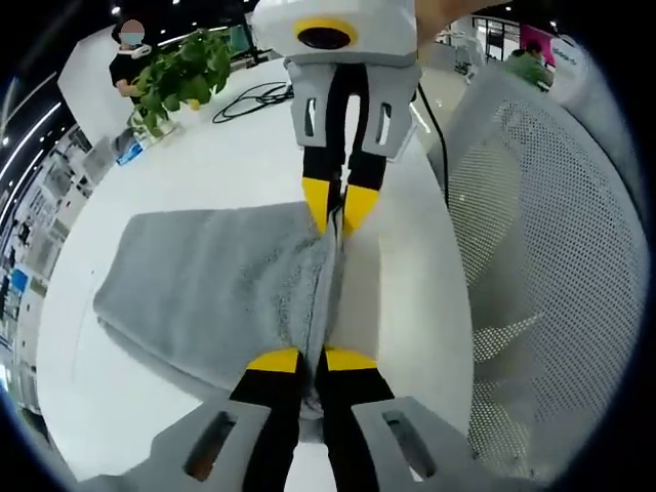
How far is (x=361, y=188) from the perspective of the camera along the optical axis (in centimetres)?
13.7

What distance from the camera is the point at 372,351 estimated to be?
0.492 ft

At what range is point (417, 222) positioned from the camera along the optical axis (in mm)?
204

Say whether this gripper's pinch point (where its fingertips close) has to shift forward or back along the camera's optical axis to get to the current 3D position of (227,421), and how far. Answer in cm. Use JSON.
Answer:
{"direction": "back", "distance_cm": 7.6}

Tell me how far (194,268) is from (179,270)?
0.019 m

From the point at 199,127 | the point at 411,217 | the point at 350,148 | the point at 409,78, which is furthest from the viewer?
the point at 199,127

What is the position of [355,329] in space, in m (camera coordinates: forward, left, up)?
(0.155, -0.027, -0.060)

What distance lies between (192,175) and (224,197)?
0.420 feet

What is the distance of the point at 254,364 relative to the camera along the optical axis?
8.4 cm

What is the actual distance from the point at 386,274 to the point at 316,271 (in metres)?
0.072

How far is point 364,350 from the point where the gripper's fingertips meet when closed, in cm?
5.2

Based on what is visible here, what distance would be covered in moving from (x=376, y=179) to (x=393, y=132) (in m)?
0.033

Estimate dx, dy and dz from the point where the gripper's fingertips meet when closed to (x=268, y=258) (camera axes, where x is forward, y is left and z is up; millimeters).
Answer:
(36, 36, 44)

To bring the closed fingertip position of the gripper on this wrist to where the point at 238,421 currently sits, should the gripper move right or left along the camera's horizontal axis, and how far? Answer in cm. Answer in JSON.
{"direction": "left", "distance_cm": 2.2}

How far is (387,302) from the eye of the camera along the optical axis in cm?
16.8

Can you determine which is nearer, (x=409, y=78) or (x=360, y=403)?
(x=360, y=403)

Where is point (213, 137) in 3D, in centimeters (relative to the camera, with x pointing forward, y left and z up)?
(39.6, 23.6, 24.9)

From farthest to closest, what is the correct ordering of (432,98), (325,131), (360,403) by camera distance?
(432,98), (325,131), (360,403)

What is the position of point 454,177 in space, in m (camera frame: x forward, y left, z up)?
(0.226, -0.171, 0.091)

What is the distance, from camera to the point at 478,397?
112 mm

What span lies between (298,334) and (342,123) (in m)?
0.145

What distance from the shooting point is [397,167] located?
0.251 meters

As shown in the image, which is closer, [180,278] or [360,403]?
[360,403]

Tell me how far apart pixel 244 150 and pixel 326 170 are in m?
0.259

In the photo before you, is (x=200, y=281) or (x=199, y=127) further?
(x=199, y=127)

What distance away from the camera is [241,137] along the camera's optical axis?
362 millimetres

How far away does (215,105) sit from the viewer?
575 millimetres
